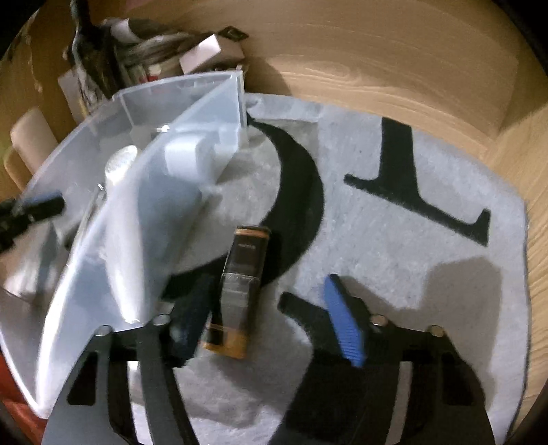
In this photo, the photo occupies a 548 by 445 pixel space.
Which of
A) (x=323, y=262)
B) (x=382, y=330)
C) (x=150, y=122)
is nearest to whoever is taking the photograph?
(x=382, y=330)

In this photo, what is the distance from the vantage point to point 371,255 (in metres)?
0.128

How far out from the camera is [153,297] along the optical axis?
111 mm

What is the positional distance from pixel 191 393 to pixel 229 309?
57mm

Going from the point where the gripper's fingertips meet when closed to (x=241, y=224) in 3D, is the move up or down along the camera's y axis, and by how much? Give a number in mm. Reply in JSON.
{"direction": "up", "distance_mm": 38}

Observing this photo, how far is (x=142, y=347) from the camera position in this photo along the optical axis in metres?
0.055

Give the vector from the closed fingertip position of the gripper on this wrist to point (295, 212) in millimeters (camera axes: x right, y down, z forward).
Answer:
(18, -47, 22)

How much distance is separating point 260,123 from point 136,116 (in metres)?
0.155

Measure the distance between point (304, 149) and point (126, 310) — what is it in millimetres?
195

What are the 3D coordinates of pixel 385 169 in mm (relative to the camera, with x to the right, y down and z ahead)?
(110, -54, 172)

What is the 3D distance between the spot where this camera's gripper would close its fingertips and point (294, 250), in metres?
0.027

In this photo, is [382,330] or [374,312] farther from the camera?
[374,312]

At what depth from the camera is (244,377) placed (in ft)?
0.301

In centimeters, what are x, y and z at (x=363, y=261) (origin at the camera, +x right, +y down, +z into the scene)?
(6.2, 2.2, 12.7)

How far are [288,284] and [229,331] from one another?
0.044m

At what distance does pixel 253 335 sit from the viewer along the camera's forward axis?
104 millimetres

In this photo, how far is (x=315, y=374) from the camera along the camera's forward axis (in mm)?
91

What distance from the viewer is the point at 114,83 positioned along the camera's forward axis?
193mm

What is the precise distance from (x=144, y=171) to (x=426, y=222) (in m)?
0.198

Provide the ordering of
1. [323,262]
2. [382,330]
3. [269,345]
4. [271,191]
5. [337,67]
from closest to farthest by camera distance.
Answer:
[382,330] < [269,345] < [323,262] < [271,191] < [337,67]

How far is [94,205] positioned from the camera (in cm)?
14.6

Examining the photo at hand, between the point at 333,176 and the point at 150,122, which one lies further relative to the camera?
the point at 150,122

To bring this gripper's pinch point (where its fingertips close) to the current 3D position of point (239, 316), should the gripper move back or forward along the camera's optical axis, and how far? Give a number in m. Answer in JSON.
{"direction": "back", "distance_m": 0.027}

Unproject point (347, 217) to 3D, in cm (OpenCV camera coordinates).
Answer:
(5.7, -0.7, 14.6)

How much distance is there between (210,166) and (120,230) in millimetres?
95

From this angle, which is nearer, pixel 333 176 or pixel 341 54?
pixel 333 176

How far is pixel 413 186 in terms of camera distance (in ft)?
0.526
